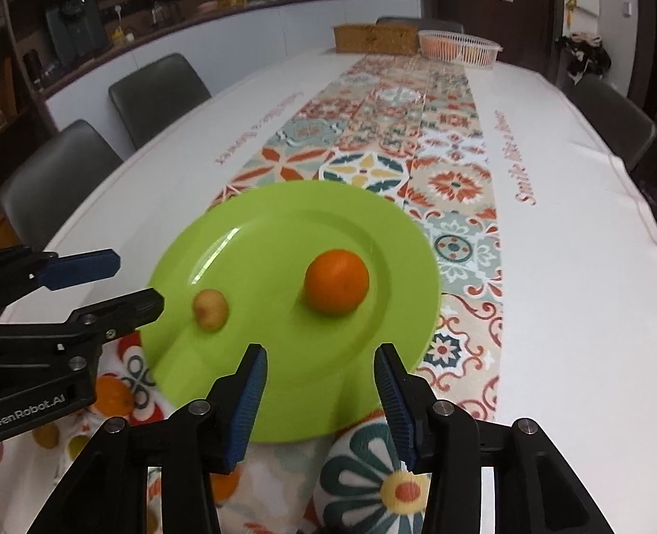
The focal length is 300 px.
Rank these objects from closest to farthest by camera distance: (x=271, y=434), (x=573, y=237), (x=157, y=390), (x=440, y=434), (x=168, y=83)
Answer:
(x=440, y=434) < (x=271, y=434) < (x=157, y=390) < (x=573, y=237) < (x=168, y=83)

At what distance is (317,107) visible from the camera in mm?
450

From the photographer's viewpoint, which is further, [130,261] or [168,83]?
[168,83]

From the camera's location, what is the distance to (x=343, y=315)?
0.194m

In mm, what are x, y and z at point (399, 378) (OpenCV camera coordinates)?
(23, 35, 88)

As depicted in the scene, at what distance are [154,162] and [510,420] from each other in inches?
21.79

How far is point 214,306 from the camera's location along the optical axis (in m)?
0.183

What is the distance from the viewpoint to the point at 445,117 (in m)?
0.391

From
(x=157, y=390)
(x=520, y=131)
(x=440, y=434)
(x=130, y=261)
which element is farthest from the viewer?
(x=520, y=131)

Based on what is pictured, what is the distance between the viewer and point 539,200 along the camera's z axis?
259 mm

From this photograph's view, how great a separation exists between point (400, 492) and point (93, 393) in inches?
6.14

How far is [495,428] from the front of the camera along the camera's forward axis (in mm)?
67

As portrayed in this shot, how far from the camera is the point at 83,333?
0.288 feet

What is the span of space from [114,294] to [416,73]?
0.710m

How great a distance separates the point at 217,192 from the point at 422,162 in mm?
234

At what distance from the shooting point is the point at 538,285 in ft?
0.645

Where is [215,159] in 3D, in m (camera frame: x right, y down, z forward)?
(-0.155, -0.150, 0.373)

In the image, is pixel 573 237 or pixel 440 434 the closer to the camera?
pixel 440 434

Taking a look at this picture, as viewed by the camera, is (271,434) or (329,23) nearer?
(271,434)

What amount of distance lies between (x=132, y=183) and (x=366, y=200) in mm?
372

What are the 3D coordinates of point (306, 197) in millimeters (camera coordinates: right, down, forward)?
(-19, -61, 259)

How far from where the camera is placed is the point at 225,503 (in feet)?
0.413

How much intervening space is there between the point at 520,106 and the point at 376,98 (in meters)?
0.298
